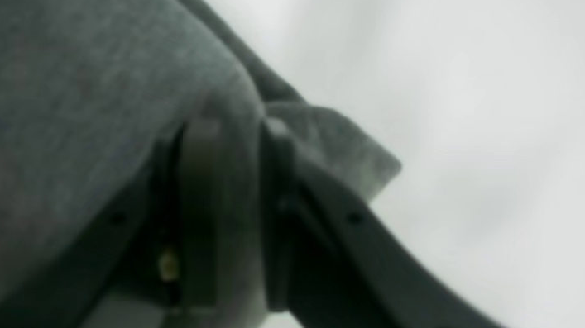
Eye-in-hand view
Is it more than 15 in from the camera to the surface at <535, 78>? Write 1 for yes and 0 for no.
0
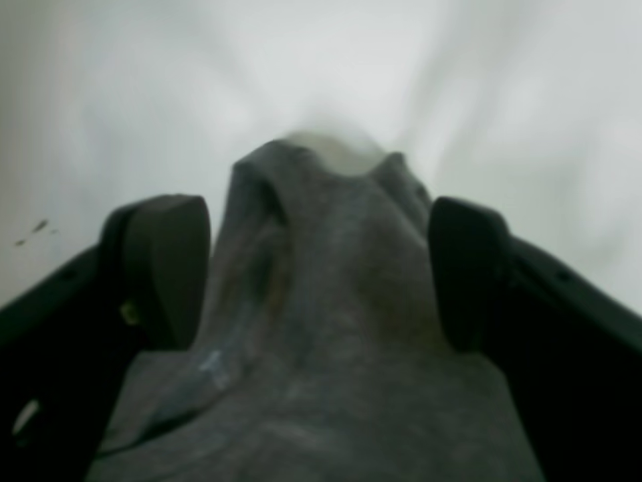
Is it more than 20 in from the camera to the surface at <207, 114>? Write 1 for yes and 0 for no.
0
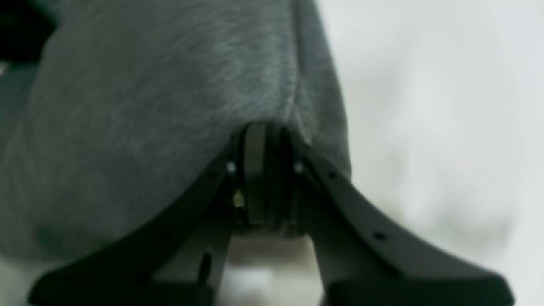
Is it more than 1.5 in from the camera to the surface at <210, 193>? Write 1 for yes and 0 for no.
1
